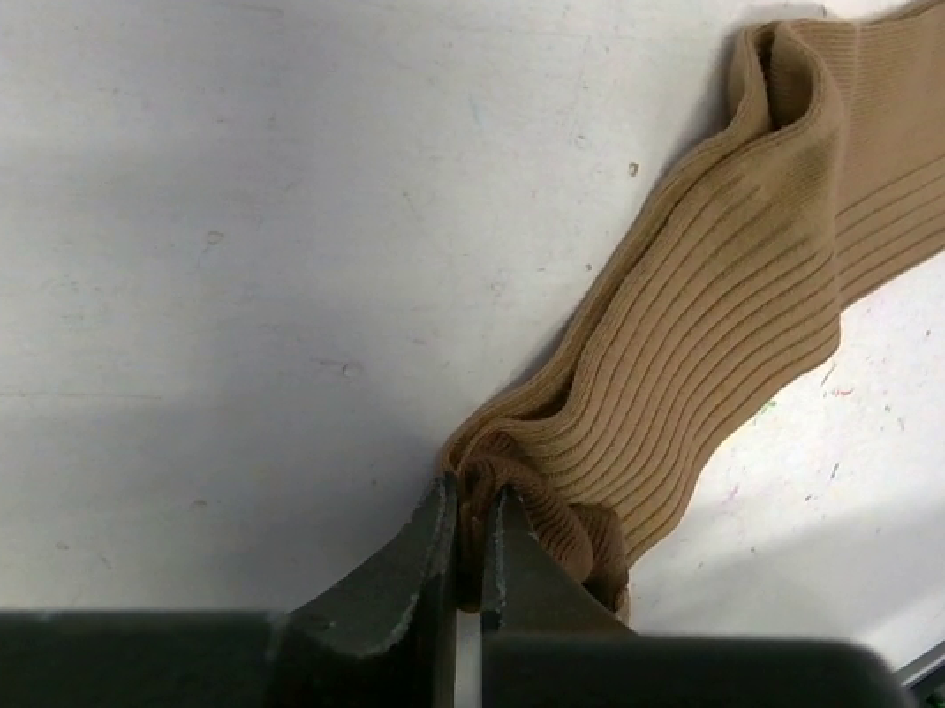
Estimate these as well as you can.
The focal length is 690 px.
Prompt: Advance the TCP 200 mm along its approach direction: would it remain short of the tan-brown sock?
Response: no

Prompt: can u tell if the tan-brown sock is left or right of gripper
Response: right

